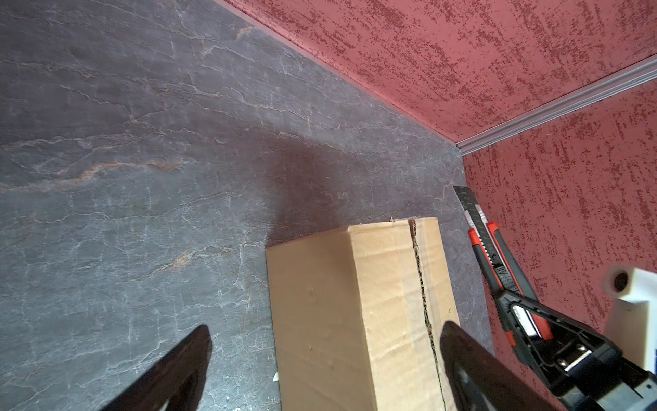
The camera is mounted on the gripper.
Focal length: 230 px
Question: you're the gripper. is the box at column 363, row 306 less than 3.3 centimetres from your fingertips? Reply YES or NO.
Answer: NO.

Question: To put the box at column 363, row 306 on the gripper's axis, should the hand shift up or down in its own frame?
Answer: Down.

